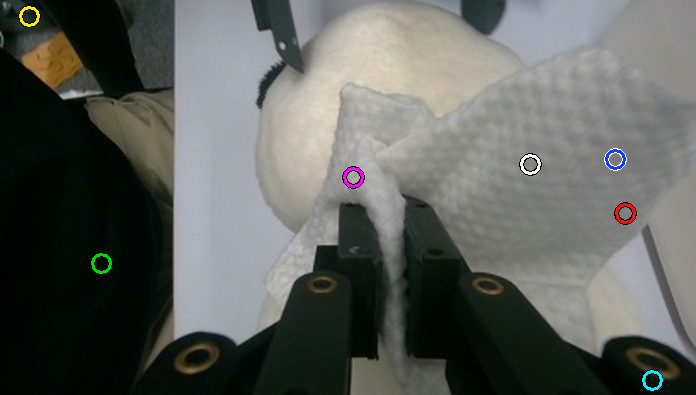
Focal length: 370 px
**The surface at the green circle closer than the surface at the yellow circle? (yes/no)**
Yes

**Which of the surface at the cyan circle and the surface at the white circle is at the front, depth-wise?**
The surface at the cyan circle

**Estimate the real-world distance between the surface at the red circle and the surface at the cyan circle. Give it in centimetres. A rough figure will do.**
6 centimetres

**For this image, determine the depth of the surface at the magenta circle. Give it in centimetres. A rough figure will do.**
10 centimetres

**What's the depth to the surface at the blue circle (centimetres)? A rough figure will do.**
9 centimetres

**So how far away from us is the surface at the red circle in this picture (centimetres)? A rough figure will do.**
9 centimetres

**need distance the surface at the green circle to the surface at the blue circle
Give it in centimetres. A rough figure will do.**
32 centimetres

